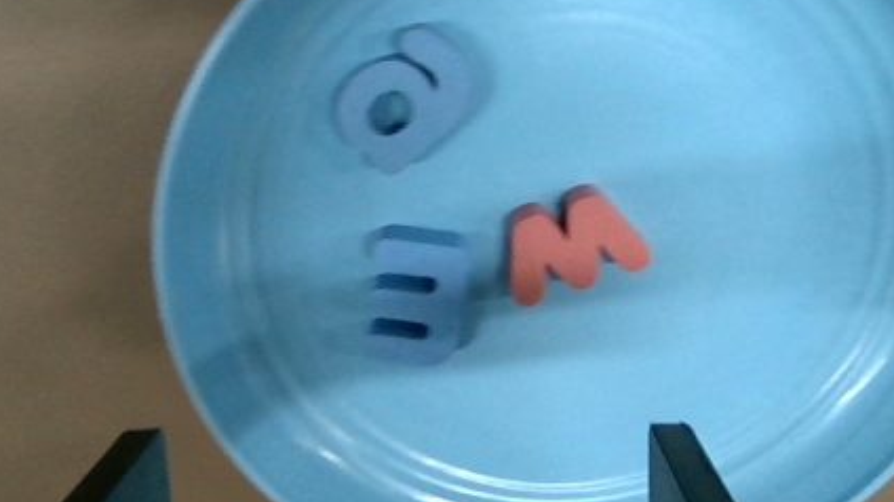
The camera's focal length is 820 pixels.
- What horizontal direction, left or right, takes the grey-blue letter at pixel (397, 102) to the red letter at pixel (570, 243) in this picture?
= right
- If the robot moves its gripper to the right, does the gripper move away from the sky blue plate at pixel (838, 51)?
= Nope.
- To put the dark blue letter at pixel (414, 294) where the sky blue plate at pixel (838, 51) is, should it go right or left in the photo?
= right
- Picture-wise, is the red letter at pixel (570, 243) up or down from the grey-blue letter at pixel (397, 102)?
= down
